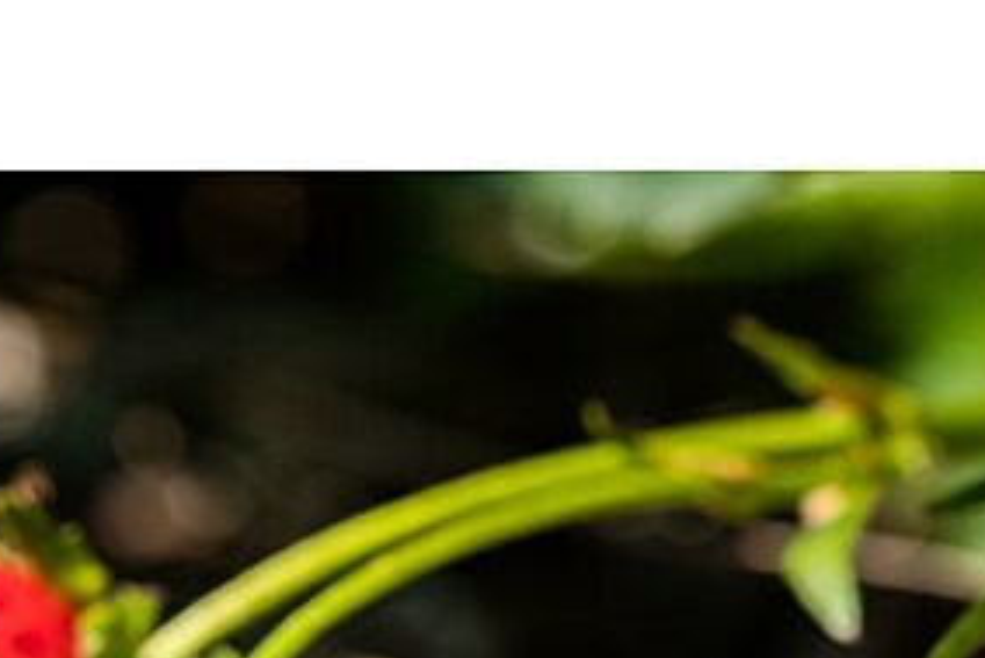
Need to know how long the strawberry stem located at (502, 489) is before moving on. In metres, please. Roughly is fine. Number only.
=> 0.05
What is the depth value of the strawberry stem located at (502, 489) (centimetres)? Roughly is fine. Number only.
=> 30
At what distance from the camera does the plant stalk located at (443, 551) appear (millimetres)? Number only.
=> 295
